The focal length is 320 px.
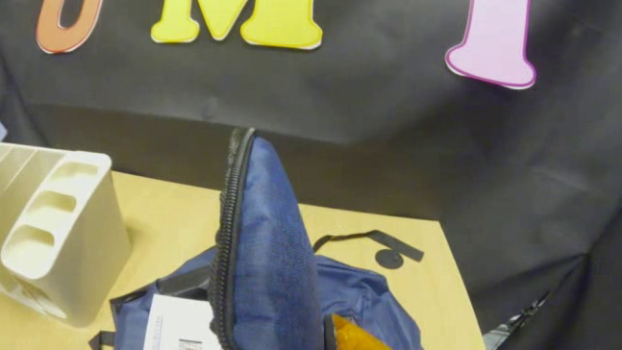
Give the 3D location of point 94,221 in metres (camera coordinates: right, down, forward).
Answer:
(-0.311, 0.067, 0.372)

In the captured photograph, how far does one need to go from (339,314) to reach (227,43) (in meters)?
0.578

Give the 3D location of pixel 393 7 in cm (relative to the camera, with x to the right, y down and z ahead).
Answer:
(14.4, -34.3, 48.0)

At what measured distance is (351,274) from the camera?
0.449m

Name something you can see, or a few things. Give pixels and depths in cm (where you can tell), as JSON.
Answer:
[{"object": "white book", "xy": [178, 342]}, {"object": "bookshelf", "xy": [54, 233], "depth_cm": 31.8}, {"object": "schoolbag", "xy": [375, 310], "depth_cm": 39.6}, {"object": "black strap", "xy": [404, 248], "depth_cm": 63.7}]

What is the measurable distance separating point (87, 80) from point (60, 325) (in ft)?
2.025

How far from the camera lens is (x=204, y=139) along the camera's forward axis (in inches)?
26.27

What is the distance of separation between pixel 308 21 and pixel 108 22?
1.552 feet

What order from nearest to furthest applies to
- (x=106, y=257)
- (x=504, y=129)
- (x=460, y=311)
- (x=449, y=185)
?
1. (x=106, y=257)
2. (x=460, y=311)
3. (x=504, y=129)
4. (x=449, y=185)

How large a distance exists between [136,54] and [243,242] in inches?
27.80

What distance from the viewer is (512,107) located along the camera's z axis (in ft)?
1.732

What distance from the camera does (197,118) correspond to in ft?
2.145

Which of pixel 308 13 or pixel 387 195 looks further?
pixel 387 195

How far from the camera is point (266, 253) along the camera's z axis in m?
0.100

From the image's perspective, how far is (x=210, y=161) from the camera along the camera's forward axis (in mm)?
695

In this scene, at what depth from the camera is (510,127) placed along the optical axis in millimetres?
552

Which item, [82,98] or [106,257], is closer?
[106,257]

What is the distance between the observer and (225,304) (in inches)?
3.42
